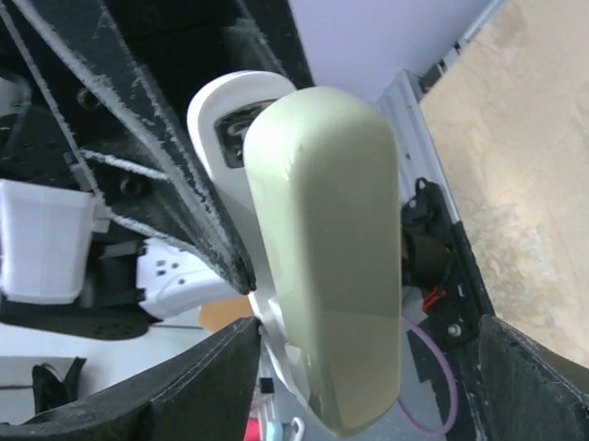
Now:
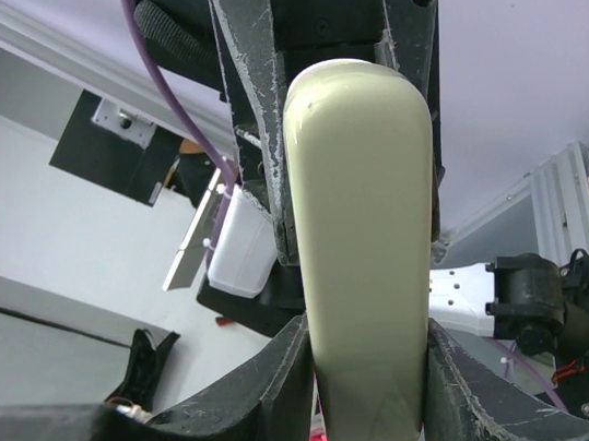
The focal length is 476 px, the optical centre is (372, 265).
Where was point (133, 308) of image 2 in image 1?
[24, 345]
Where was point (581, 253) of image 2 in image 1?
[423, 182]
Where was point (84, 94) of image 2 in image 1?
out of view
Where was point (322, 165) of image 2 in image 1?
moved
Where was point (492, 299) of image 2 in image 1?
hidden
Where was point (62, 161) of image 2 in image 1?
out of view
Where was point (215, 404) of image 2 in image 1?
on the gripper
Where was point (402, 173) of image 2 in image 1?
moved
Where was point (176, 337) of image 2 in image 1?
[82, 362]
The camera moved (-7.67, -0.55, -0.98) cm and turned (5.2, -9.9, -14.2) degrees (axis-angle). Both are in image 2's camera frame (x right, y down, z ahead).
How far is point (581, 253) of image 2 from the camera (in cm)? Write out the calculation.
Same point in image 1: (423, 182)
Lens distortion: small
With the camera's turn undone = (423, 182) rotated by (-5.2, 9.9, 14.2) degrees = (521, 249)
Shift in x = 521 - 581 = -60 px
Pixels from centre = 521 - 372 = 149 px
Depth = (focal length · move right - pixels from centre · move ahead) / shift = (476 · (-7.67) - 149 · (-0.98)) / (-60) = (-3650.92 - (-146.02)) / (-60) = -3504.9 / (-60) = 58.4 cm
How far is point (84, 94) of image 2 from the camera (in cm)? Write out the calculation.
Same point in image 1: out of view, so can't triangulate
Estimated depth ≈ 99.3 cm
